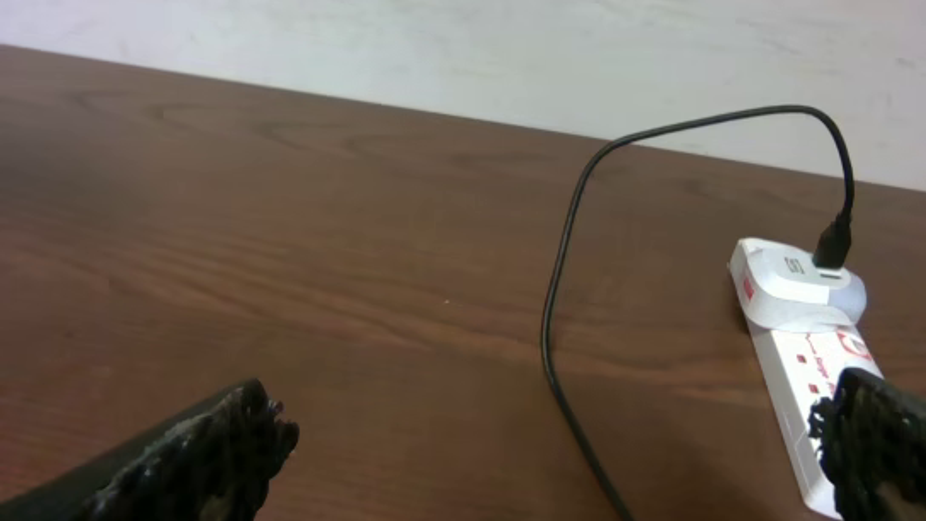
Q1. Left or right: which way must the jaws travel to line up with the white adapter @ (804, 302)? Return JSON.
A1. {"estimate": "right"}

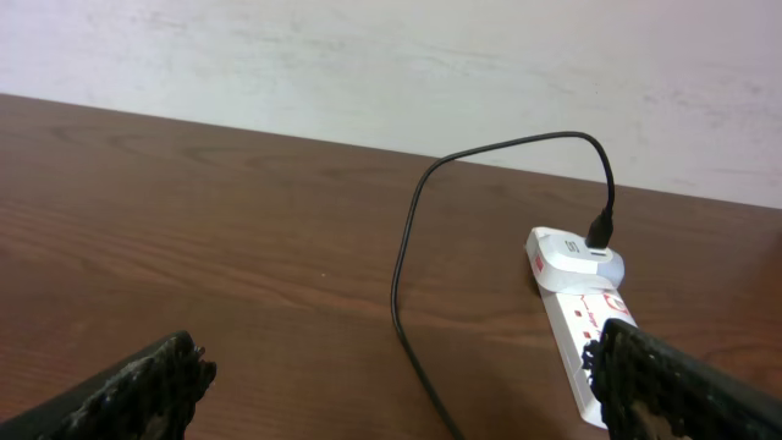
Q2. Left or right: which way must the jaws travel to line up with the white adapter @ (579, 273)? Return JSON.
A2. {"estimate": "right"}

